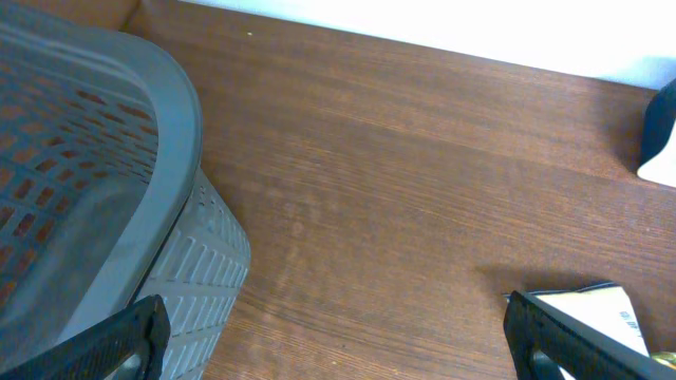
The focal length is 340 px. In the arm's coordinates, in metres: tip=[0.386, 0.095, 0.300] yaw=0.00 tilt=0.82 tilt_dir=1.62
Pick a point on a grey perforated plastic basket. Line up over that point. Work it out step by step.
Grey perforated plastic basket: at (130, 195)
Going straight down, the gripper lands at: (353, 319)
Gap right in the picture ~ -0.272 m
Gap up in the picture ~ 0.140 m
Picture right, in the arm's axes = (cos(yaw), sin(yaw)) = (cos(0.00), sin(0.00)) = (1.000, 0.000)
Picture up, in the arm's axes = (-sin(yaw), cos(yaw)) = (0.000, 1.000)
Move = gap right * picture right + gap up * picture up = -0.272 * (1.000, 0.000) + 0.140 * (0.000, 1.000) = (-0.272, 0.140) m
New position = tip + move = (0.386, 0.095) + (-0.272, 0.140) = (0.114, 0.235) m
Distance to move = sqrt((-0.272)**2 + 0.140**2) = 0.306 m
Lined up to begin with (within 0.02 m)? 0.306 >= 0.02, so no
